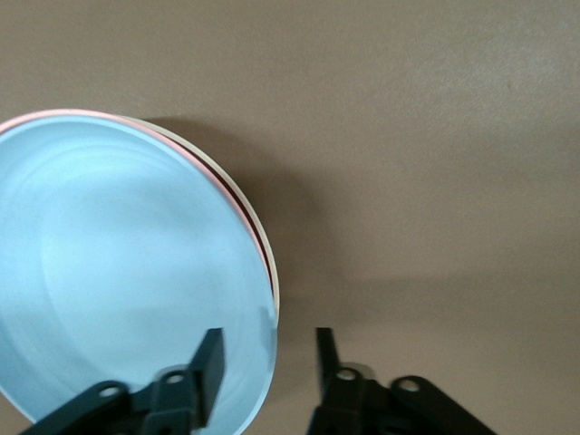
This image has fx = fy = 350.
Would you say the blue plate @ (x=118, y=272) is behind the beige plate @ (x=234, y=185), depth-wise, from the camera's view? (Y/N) Y
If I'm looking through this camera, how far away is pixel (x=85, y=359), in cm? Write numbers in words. twenty-two centimetres
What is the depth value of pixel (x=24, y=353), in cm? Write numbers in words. twenty-one centimetres
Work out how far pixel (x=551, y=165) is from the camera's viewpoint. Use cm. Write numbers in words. seventeen centimetres
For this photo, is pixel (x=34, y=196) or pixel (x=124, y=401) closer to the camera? pixel (x=124, y=401)
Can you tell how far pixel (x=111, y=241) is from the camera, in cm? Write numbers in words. twenty-one centimetres
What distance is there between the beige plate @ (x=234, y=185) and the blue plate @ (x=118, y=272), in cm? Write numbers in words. ten centimetres
